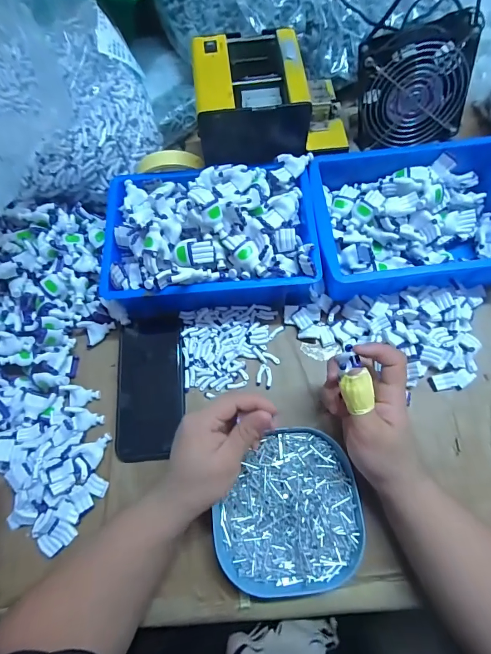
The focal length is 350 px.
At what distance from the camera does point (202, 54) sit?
0.400 metres

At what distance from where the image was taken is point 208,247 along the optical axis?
0.377 metres

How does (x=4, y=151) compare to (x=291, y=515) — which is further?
(x=4, y=151)

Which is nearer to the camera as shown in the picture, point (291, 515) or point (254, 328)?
point (291, 515)

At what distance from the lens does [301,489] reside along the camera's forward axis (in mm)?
347

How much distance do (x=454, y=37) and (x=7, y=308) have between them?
0.598m

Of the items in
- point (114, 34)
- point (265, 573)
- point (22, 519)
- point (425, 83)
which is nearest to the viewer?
point (265, 573)

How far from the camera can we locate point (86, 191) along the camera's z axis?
466 mm

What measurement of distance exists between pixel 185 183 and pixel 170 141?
0.167m

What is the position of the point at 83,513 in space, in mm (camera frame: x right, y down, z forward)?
(-174, 200, 373)

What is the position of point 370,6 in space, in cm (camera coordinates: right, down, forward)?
(18.0, -46.0, 49.8)

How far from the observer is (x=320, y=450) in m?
0.365

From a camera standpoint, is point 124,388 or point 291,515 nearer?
point 291,515

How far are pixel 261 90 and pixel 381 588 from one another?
55.0 centimetres

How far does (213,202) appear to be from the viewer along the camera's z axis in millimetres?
365

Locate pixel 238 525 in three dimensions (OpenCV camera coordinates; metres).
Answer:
(-0.007, 0.201, 0.351)

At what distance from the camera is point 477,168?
0.455 metres

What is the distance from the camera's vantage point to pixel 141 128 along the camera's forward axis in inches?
18.79

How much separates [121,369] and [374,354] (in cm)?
28.9

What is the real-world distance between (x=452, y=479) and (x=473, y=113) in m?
0.538

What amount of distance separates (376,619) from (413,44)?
0.604 metres

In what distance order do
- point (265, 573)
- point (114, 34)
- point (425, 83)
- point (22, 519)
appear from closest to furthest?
point (265, 573)
point (22, 519)
point (425, 83)
point (114, 34)

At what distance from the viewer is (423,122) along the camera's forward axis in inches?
17.17
